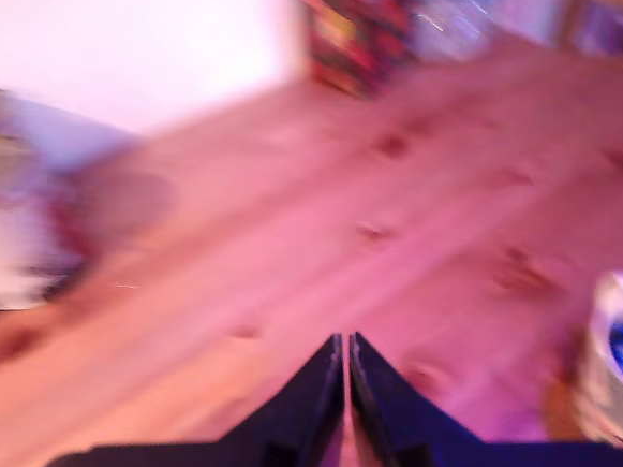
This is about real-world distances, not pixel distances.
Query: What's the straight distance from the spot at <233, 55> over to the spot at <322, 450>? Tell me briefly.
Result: Looks like 606 mm.
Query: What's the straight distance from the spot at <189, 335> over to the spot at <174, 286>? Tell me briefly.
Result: Looks like 57 mm.
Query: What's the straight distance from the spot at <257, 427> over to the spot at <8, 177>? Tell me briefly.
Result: Looks like 395 mm.
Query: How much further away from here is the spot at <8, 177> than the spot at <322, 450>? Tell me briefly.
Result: Just about 308 mm.
